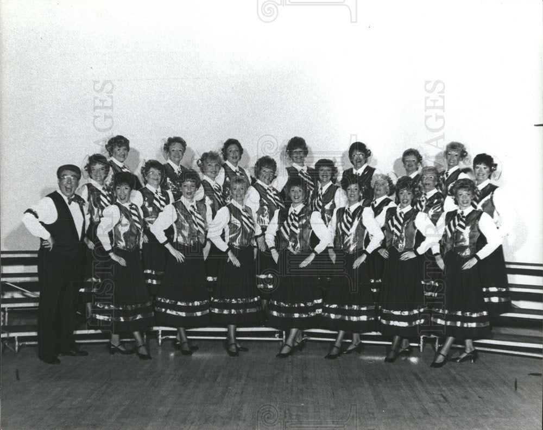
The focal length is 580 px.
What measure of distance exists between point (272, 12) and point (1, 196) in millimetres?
2908

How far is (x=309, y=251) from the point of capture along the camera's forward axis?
496cm

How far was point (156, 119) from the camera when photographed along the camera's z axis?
5.19m

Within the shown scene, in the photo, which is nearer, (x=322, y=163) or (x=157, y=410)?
(x=157, y=410)

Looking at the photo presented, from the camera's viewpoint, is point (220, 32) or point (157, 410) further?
point (220, 32)

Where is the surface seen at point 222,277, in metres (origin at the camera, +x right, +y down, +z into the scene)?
(-0.43, 0.54, 4.99)

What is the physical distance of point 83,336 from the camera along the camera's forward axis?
5152mm

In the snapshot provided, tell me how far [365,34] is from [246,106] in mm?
1225

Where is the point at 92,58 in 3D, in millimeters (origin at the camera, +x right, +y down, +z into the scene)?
(-1588, -1386, 5098)

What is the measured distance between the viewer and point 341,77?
514 cm

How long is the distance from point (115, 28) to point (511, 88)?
350 centimetres

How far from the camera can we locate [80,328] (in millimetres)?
5156

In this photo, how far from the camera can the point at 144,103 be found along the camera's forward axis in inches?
203

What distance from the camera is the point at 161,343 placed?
5.25 m

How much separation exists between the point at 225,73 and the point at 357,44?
120cm

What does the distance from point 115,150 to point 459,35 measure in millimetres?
3177

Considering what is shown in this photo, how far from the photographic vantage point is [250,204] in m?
5.06

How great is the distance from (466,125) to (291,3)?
6.11 feet

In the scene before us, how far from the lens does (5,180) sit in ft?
16.8

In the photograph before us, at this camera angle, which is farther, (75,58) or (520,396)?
(75,58)

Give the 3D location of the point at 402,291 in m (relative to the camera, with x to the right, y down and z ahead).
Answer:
(1.10, 0.64, 4.85)
